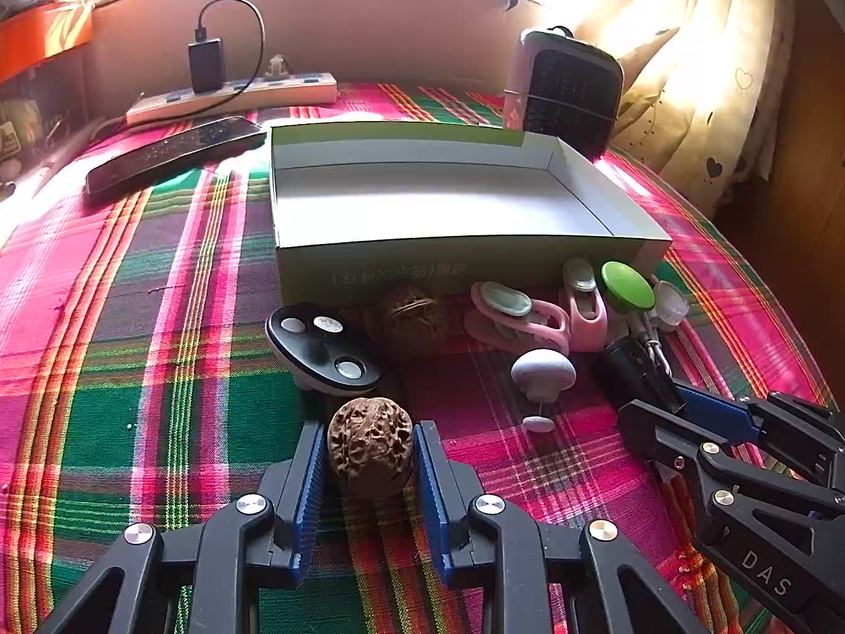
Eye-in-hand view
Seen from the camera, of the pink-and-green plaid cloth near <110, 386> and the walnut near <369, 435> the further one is the pink-and-green plaid cloth.
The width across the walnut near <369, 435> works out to 2.4 centimeters.
